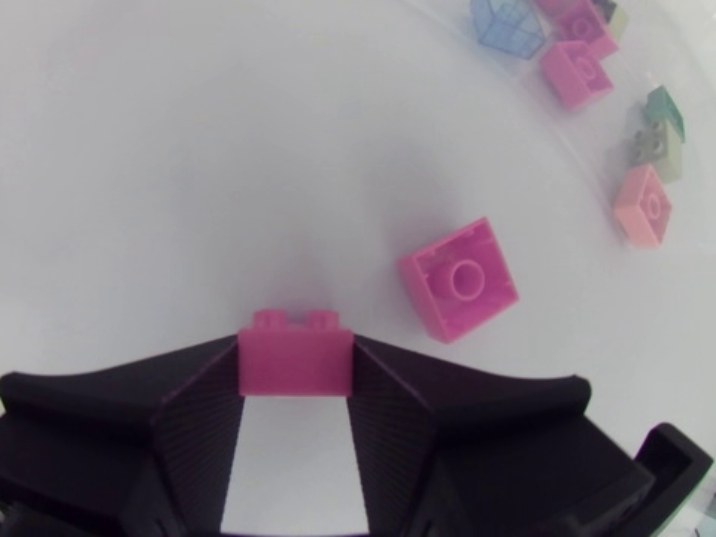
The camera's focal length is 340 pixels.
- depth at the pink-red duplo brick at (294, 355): 90 mm.
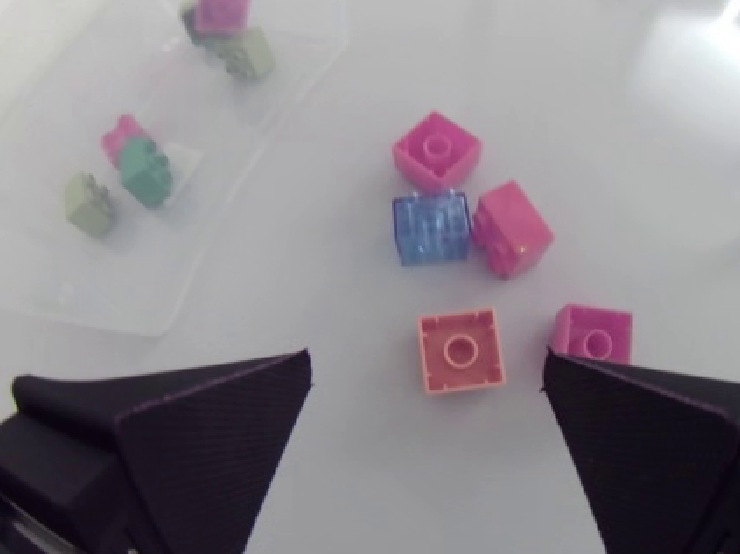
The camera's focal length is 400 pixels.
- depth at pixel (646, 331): 157 mm.
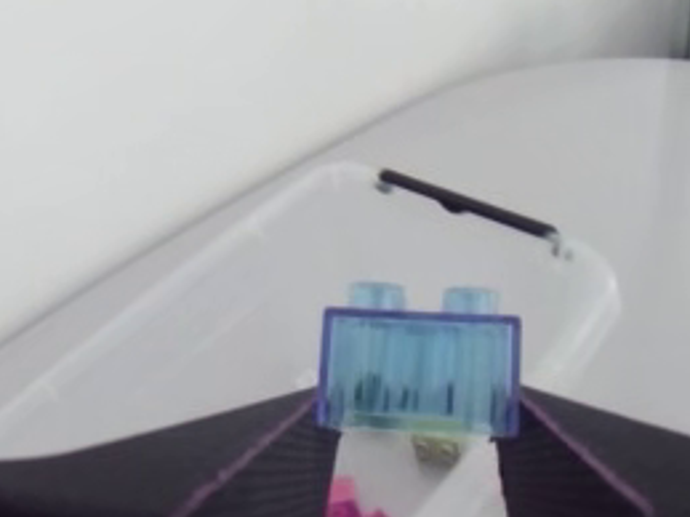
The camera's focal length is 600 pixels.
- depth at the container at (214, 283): 317 mm.
